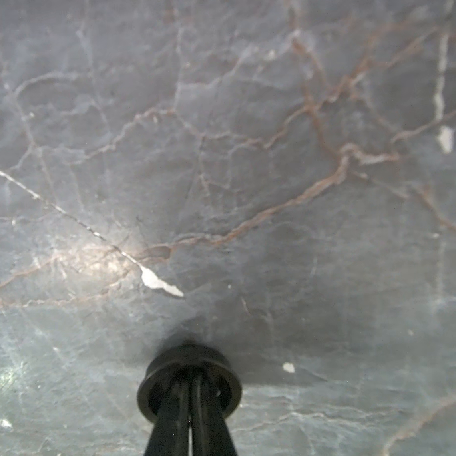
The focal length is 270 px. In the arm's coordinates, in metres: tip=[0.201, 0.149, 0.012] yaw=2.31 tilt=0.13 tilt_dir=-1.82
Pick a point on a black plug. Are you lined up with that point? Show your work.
Black plug: pixel (189, 365)
Spot straight below the gripper: (203, 375)
Error right in the picture ≈ -0.005 m
Error up in the picture ≈ 0.011 m
Picture right, in the arm's axes = (cos(yaw), sin(yaw)) = (cos(2.31), sin(2.31)) = (-0.674, 0.739)
Picture up, in the arm's axes = (-sin(yaw), cos(yaw)) = (-0.739, -0.674)
Move = error right · picture right + error up · picture up = -0.005 · (-0.674, 0.739) + 0.011 · (-0.739, -0.674) = (-0.005, -0.011) m
Goal = tip + move = (0.201, 0.149) + (-0.005, -0.011) = (0.196, 0.138) m
Length of the move = √((-0.005)² + (-0.011)²) = 0.012 m
Lined up (within 0.02 m)? 0.012 < 0.02, so yes
